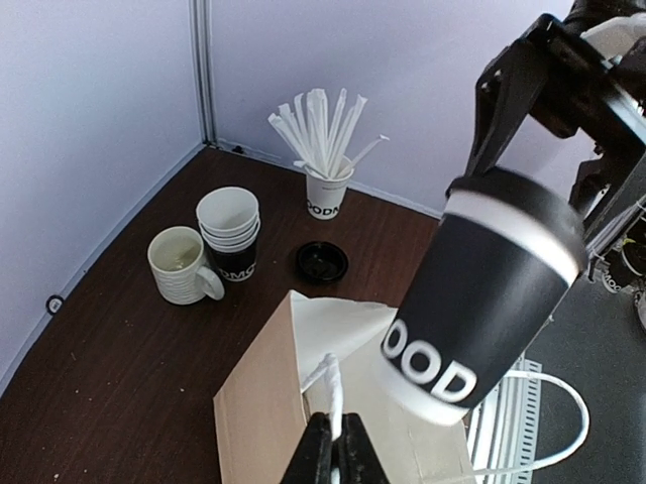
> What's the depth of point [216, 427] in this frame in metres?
0.396
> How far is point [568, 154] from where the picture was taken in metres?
0.555
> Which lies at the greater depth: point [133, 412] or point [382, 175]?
point [382, 175]
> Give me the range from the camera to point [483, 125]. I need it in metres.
0.168
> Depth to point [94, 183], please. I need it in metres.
0.511
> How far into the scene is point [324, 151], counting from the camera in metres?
0.578
